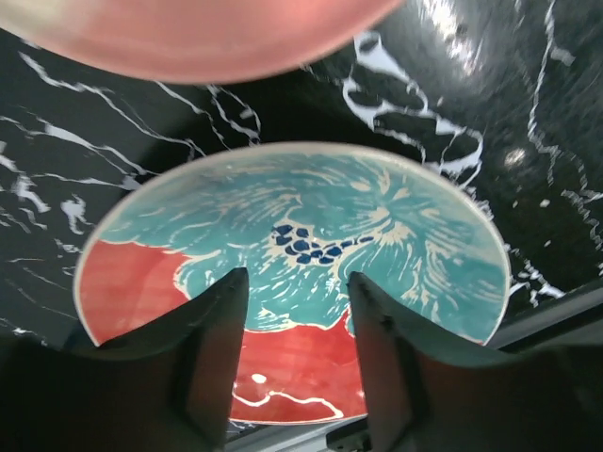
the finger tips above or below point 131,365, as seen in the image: above
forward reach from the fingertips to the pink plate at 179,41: 5 centimetres
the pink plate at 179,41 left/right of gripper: left
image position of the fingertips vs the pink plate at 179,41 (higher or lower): lower
